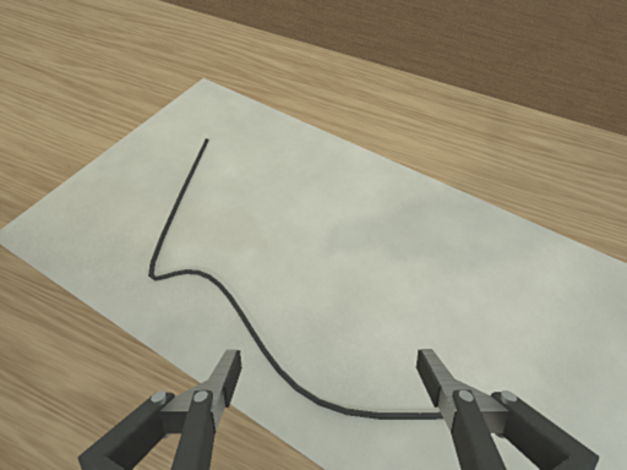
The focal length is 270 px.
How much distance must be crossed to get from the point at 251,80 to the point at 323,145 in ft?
0.475

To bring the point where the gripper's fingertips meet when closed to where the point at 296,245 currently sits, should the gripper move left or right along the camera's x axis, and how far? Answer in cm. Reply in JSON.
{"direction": "left", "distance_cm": 2.2}

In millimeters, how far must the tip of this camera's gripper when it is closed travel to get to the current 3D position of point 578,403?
211

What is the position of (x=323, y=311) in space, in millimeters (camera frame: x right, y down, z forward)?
(8, 61, 217)

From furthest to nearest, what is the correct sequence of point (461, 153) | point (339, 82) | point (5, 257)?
1. point (339, 82)
2. point (461, 153)
3. point (5, 257)

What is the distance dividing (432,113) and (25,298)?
1.467 feet

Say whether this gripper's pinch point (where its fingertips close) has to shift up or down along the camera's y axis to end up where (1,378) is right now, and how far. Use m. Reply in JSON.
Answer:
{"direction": "down", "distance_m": 0.040}

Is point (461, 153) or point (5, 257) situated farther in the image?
point (461, 153)

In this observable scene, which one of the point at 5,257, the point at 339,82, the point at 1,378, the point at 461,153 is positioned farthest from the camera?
the point at 339,82

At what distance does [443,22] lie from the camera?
1767 mm

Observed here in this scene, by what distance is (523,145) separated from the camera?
1.078 feet

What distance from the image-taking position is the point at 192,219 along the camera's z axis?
249 millimetres

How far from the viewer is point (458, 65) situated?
1.536m

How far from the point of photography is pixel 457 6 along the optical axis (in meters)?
1.891

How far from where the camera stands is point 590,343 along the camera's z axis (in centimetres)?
21.9

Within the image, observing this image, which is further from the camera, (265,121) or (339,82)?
(339,82)

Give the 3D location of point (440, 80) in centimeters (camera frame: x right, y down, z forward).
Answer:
(68.1, -83.2, 145.6)

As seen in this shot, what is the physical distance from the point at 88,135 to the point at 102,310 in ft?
0.658

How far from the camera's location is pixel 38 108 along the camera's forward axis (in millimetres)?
304

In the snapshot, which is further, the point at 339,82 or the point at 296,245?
the point at 339,82

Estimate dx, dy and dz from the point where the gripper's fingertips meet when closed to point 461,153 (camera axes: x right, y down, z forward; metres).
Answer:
(0.164, -0.151, 0.190)

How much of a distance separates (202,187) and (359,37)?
70.69 inches

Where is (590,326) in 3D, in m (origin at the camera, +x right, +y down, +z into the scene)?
(0.231, 0.076, 0.226)

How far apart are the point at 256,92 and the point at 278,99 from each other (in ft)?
0.101

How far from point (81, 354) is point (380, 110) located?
37.7 centimetres

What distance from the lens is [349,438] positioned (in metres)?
0.179

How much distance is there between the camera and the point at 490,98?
0.369 m
